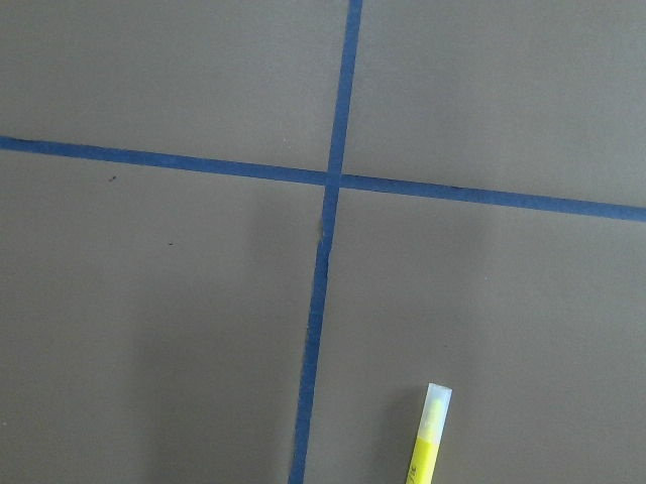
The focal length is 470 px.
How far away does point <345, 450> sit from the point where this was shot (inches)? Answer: roughly 12.6 inches
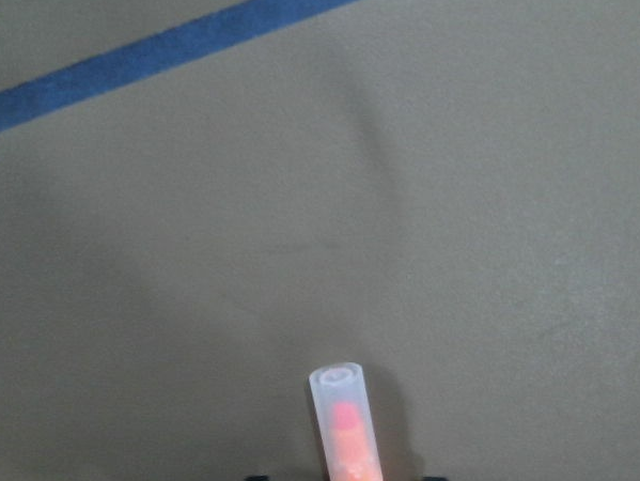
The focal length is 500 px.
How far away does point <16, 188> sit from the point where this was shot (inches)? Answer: roughly 5.5 inches
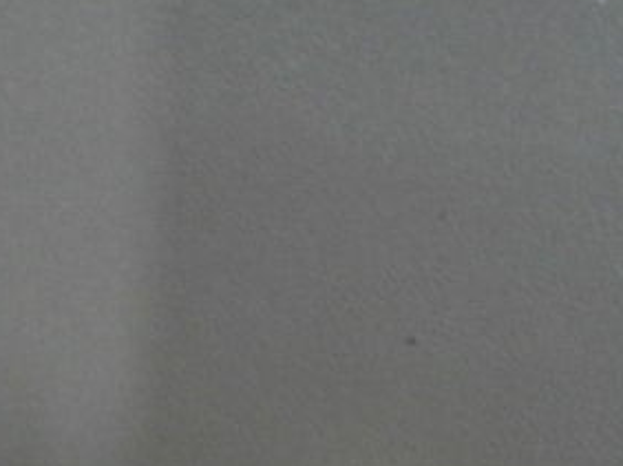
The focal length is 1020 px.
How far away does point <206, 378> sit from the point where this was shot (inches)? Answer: roughly 5.9 inches
